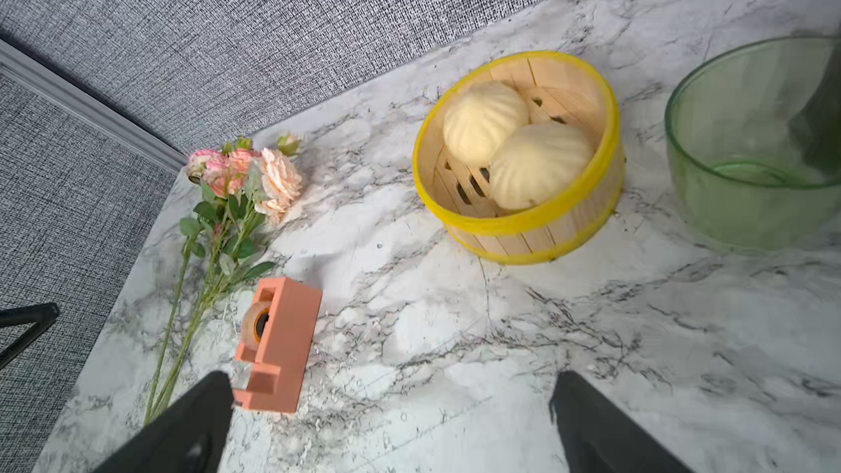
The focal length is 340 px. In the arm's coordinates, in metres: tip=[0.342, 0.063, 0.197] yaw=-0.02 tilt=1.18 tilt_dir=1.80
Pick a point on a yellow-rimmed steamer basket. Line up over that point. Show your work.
Yellow-rimmed steamer basket: pixel (539, 232)
Going straight down, the gripper lands at: (542, 442)
Error right in the image ≈ 0.037 m
Error up in the image ≈ 0.114 m
Image right, in the arm's axes = (cos(yaw), sin(yaw)) = (cos(-0.02), sin(-0.02)) = (1.000, -0.020)
Image up, in the arm's axes = (-sin(yaw), cos(yaw)) = (0.020, 1.000)
Move = error right × image right + error up × image up = 0.037 × (1.000, -0.020) + 0.114 × (0.020, 1.000) = (0.039, 0.113) m
Target = tip + move = (0.342, 0.063) + (0.039, 0.113) = (0.381, 0.176) m
Length of the move = √(0.039² + 0.113²) = 0.120 m
Lined up already (within 0.02 m)? 0.120 ≥ 0.02, so no
